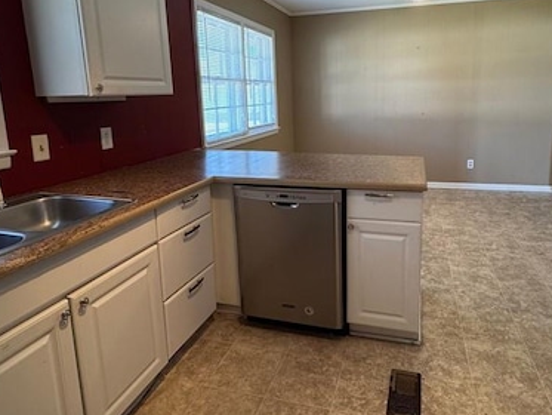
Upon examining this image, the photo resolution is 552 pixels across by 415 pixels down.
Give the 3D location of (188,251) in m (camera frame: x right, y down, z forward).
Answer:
(-0.43, 0.21, 2.07)

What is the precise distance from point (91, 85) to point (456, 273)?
261cm

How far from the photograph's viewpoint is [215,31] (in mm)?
3391

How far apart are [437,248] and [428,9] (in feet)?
10.1

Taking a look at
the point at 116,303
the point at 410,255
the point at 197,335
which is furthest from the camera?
the point at 197,335

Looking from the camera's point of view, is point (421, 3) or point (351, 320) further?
point (421, 3)

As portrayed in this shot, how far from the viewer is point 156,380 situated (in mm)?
1974

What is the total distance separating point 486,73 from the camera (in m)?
4.36

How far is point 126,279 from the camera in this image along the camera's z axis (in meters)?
1.64

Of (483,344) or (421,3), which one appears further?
(421,3)

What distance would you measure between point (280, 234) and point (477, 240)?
7.02ft

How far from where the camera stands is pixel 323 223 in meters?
1.98

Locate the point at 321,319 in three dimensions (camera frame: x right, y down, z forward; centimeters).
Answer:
(27, 59, 218)

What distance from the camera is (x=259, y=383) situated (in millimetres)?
1930

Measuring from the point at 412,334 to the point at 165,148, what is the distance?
6.61ft

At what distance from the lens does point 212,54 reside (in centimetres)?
337

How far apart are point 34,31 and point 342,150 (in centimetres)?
417

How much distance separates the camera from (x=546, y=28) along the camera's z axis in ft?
13.0

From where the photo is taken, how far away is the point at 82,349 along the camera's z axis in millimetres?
1475

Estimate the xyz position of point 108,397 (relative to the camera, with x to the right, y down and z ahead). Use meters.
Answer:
(-0.62, 0.70, 1.63)

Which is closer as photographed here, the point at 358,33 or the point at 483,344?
the point at 483,344

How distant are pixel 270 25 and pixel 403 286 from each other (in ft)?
11.9

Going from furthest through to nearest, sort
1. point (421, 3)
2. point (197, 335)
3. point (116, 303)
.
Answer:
point (421, 3) → point (197, 335) → point (116, 303)
